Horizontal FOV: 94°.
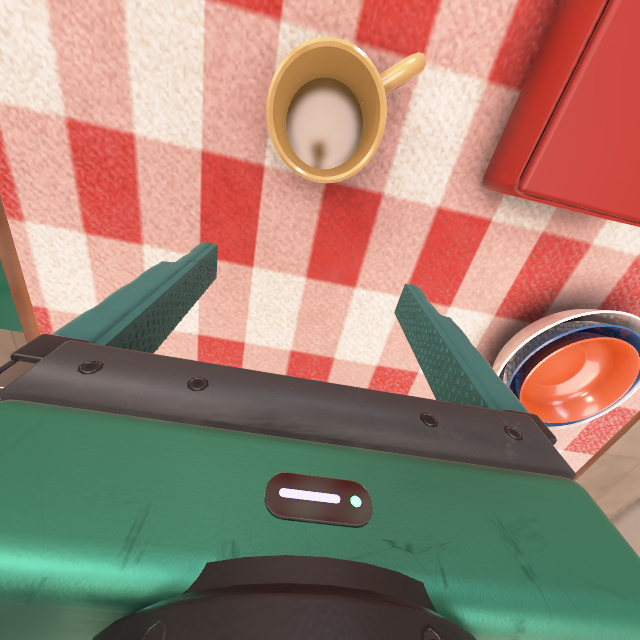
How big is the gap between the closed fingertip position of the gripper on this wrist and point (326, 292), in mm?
123

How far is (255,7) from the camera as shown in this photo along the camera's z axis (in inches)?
8.53

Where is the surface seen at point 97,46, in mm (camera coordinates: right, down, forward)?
(-170, -209, 227)

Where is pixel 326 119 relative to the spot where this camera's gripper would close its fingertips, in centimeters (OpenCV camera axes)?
(1.1, -13.9, 3.9)

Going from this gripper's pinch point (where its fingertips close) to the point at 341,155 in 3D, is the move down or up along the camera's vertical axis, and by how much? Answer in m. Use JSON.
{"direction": "up", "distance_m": 0.116}

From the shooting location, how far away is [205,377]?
7.3 centimetres

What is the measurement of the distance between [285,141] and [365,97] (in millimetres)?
66

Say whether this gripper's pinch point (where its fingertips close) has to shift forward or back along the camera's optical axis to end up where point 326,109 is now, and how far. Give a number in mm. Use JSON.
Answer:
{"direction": "forward", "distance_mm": 36}

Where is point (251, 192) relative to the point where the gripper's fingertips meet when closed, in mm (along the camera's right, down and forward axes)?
(-58, -92, 71)

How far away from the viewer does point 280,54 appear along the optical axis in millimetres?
230

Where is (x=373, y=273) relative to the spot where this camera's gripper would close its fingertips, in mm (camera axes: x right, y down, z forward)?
(63, -22, 111)

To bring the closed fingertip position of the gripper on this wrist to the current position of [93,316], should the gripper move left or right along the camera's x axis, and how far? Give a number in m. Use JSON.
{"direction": "left", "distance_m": 0.071}

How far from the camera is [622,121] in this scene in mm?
199

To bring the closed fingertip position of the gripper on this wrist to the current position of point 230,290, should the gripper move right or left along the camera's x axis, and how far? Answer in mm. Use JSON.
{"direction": "left", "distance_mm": 93}

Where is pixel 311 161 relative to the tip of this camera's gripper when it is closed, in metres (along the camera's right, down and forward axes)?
(-0.001, -0.112, 0.054)

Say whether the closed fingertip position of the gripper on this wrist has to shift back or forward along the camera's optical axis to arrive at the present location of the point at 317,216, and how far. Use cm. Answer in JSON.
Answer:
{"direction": "forward", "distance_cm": 8.2}

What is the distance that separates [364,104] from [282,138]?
0.227 ft

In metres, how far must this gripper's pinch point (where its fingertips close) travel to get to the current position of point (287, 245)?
0.11

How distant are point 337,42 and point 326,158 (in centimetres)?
9.2

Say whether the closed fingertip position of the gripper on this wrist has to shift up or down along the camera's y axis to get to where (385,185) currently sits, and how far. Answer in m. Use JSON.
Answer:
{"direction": "up", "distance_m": 0.098}
